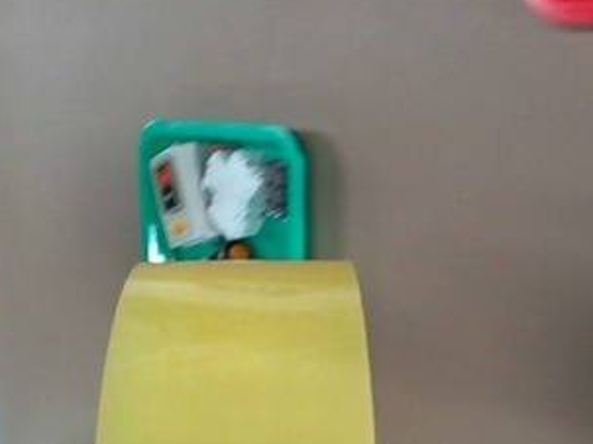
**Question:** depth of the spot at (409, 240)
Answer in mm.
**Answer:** 637

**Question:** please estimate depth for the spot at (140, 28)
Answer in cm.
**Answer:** 89.1

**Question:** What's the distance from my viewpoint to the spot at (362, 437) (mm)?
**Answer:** 133

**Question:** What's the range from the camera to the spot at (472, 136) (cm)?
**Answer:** 58.4

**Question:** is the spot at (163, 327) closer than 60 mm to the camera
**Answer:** No.

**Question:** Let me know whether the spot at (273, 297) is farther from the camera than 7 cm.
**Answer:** Yes.

